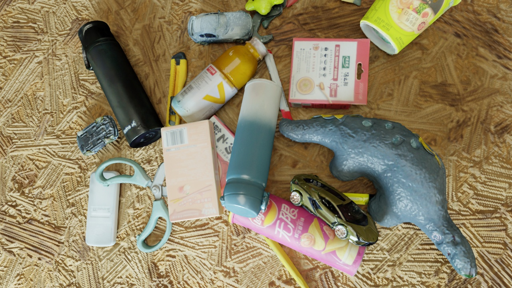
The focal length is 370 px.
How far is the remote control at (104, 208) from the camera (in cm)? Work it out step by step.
Edge pixels: (105, 171), (100, 246)
Real span across the line of sight: about 13.8 cm
Span in pixels = sqrt((105 - 100)^2 + (246 - 171)^2) = 75 px
Distance = focal length * real span / span in pixels = 370 * 13.8 / 75 = 68.1 cm
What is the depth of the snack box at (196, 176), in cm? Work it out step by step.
Edge pixels: (186, 123), (196, 219)
Real span across the line of sight: about 15.7 cm
Span in pixels = sqrt((196 - 186)^2 + (219 - 123)^2) = 97 px
Distance = focal length * real span / span in pixels = 370 * 15.7 / 97 = 59.9 cm
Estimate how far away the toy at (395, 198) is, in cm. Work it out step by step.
Edge pixels: (308, 118), (475, 276)
Real span across the line of sight: about 35.1 cm
Span in pixels = sqrt((475 - 308)^2 + (276 - 118)^2) = 230 px
Distance = focal length * real span / span in pixels = 370 * 35.1 / 230 = 56.5 cm
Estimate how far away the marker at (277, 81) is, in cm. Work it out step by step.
Edge pixels: (268, 50), (289, 119)
Real span across the line of sight: about 12.8 cm
Span in pixels = sqrt((289 - 268)^2 + (119 - 50)^2) = 72 px
Distance = focal length * real span / span in pixels = 370 * 12.8 / 72 = 65.8 cm
